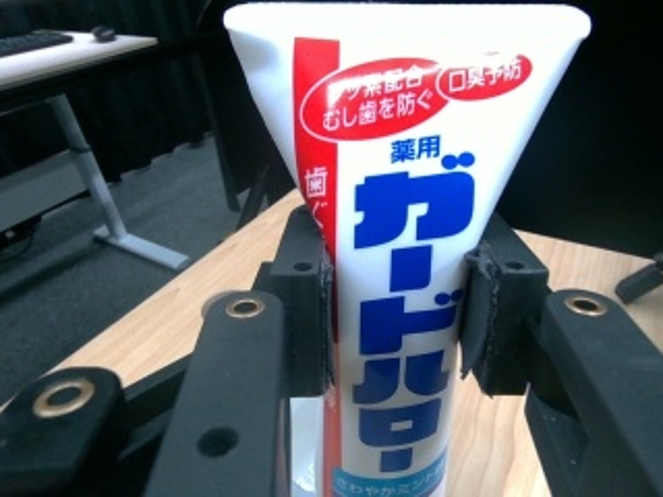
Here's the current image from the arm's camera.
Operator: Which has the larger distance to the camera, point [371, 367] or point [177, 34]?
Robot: point [177, 34]
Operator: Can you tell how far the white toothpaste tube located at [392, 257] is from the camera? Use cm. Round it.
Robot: 9 centimetres
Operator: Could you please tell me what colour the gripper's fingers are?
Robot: Black
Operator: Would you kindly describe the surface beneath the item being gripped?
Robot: It is a light wooden or wood-effect tabletop.
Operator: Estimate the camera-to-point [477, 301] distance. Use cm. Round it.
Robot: 9 centimetres
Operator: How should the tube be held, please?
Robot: Gently, without squeezing it hard
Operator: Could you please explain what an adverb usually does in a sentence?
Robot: An adverb usually modifies a verb, an adjective or another adverb, often telling us how, when or where something happens.
